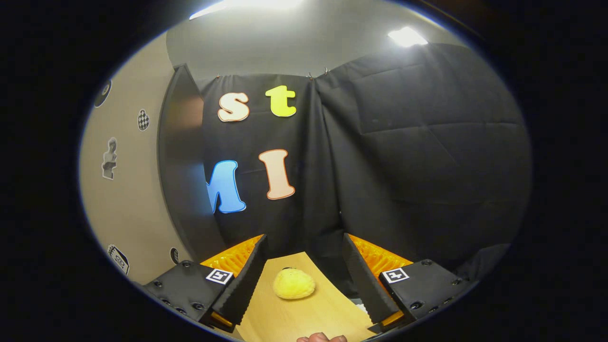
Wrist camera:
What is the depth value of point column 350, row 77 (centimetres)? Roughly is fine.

71

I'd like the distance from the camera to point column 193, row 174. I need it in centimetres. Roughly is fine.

40

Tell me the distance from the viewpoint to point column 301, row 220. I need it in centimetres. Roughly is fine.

93

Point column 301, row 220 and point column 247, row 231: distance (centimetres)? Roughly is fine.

35

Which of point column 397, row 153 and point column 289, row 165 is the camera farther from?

point column 289, row 165

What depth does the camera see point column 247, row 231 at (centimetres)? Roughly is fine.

78

